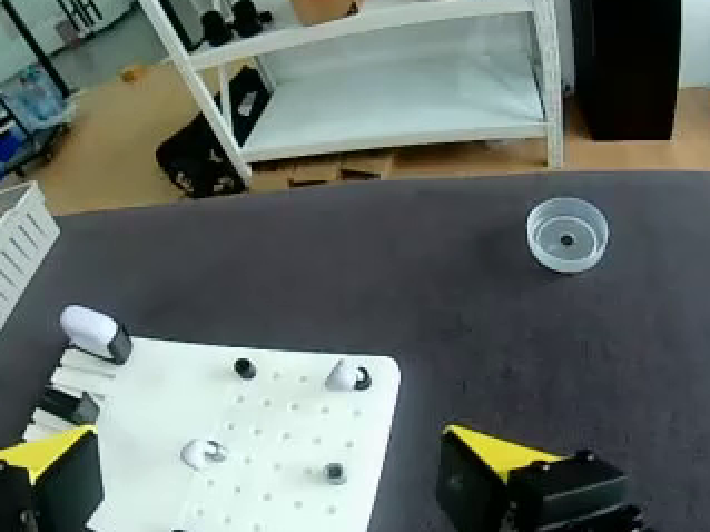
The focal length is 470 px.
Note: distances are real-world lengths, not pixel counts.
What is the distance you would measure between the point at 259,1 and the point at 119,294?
1588 mm

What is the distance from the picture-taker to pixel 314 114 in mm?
1718

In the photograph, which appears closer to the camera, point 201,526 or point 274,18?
point 201,526

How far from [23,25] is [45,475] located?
4.614 meters

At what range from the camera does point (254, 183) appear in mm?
1753

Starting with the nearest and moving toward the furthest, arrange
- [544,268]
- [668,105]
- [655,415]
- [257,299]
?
[655,415] < [544,268] < [257,299] < [668,105]

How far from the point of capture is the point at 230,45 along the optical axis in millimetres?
1311

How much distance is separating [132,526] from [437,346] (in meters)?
0.232

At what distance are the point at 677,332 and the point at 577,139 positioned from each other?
146.1cm

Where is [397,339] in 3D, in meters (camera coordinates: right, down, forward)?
(0.028, 0.048, 0.307)

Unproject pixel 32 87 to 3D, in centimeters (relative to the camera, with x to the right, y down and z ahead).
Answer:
(-218.4, -127.2, 253.2)

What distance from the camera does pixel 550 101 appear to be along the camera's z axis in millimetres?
1274

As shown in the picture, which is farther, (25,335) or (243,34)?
(243,34)

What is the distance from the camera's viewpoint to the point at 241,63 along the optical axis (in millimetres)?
2126

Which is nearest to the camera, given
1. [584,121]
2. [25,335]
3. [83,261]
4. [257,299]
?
[257,299]

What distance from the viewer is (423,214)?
0.375 m

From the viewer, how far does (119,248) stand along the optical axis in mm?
462

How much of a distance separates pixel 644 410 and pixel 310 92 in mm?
1837

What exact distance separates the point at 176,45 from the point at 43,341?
4.123 feet

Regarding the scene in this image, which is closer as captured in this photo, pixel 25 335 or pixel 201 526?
pixel 201 526

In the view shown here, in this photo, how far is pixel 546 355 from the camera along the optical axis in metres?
0.271

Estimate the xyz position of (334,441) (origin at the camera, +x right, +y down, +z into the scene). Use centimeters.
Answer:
(-1.0, 10.3, 26.3)

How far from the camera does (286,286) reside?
0.363 m
